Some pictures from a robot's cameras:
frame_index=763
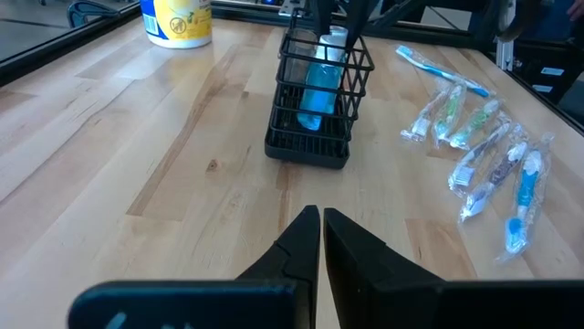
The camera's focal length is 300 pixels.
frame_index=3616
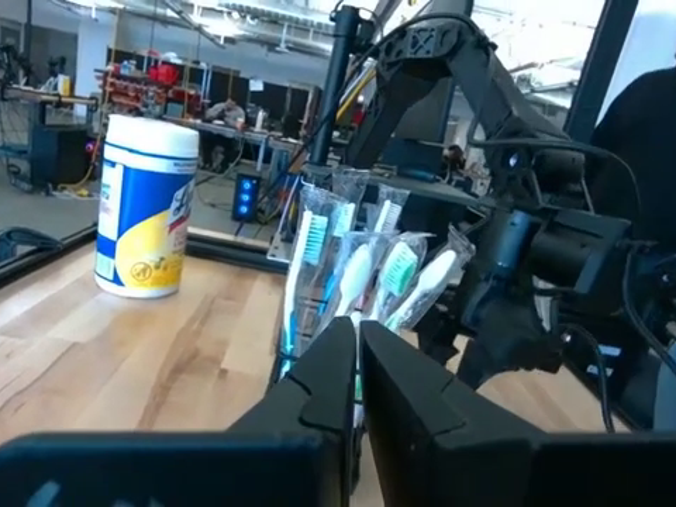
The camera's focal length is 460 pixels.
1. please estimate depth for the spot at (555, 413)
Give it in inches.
19.1 in
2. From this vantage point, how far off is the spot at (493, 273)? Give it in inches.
15.1 in
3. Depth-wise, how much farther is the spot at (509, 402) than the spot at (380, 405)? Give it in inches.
15.8 in
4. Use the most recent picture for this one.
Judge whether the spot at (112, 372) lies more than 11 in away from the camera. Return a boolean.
True
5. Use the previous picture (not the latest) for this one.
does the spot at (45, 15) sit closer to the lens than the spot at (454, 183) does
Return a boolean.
False
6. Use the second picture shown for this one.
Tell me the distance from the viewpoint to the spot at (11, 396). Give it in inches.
12.9 in
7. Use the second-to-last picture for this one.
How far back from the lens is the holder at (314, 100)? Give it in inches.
11.4 in
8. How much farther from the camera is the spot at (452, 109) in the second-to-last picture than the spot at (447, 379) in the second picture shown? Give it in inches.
13.0 in
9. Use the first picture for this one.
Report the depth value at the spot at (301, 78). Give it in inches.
11.2 in
